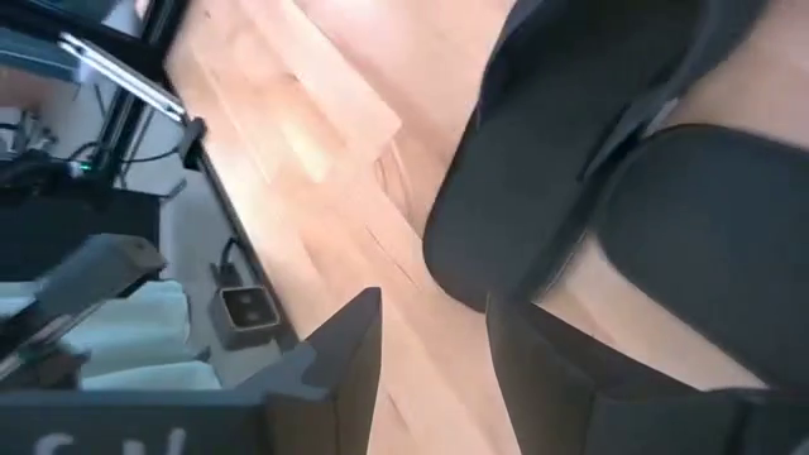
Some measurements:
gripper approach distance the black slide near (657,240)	8.3 cm.
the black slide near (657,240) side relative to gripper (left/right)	Right.
